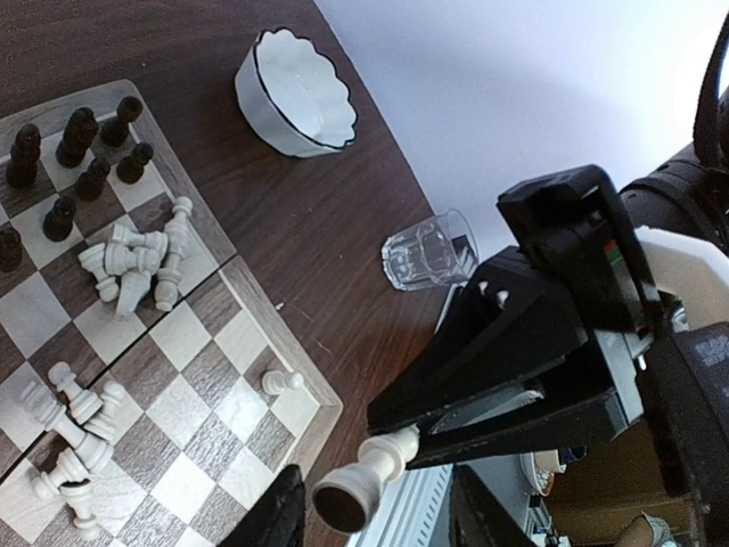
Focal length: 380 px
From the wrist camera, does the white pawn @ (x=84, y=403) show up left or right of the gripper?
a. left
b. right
a
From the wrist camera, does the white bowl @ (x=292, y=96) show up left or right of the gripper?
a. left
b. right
a
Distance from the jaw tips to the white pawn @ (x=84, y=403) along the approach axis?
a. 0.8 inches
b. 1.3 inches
b
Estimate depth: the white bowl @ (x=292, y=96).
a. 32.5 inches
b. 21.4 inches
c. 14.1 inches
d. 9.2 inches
c
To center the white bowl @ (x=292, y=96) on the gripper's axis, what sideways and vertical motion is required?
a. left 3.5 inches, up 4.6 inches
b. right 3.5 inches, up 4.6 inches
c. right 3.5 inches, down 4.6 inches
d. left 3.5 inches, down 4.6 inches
a
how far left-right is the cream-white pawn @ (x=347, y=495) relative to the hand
left 0.3 inches
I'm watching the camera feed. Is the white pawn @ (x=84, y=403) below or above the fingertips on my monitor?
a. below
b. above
b
